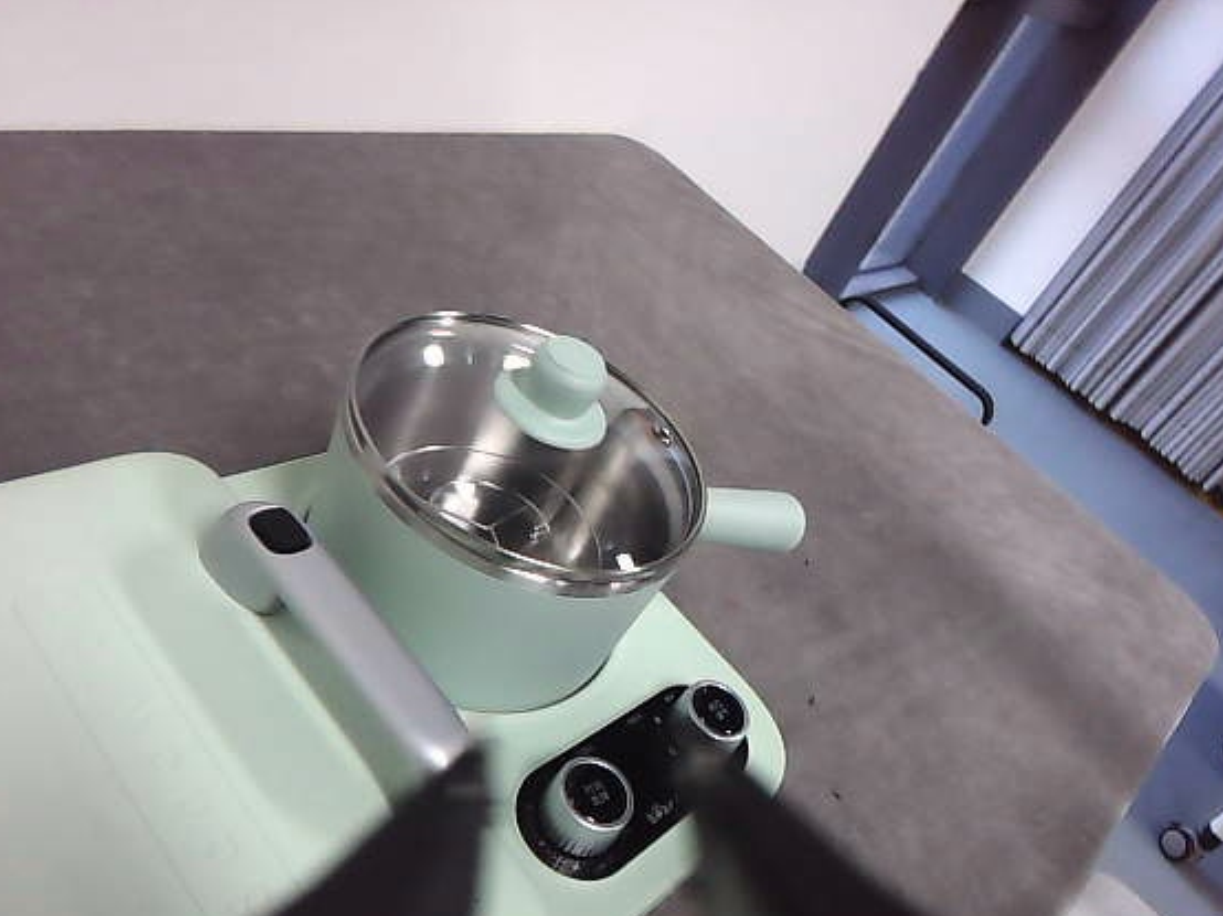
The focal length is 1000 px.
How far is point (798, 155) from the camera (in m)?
1.446
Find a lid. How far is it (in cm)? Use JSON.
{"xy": [541, 451], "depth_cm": 42.5}
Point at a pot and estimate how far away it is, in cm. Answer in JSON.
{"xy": [541, 533], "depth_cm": 42.6}
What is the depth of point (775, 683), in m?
0.592
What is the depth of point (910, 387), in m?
0.967
